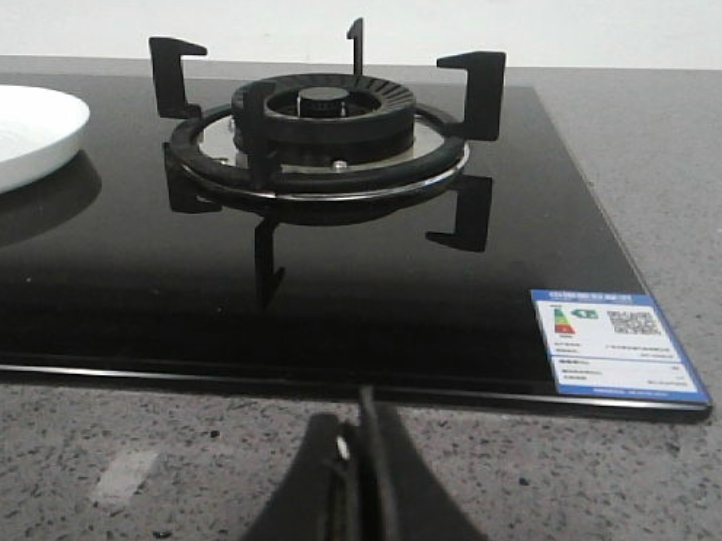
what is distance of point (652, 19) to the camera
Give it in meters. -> 0.659 m
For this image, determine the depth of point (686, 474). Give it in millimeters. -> 209 mm
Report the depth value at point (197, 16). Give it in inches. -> 27.0 in
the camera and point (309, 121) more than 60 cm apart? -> No
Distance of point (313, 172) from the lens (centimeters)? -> 37.8 cm
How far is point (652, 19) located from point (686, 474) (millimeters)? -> 558 mm
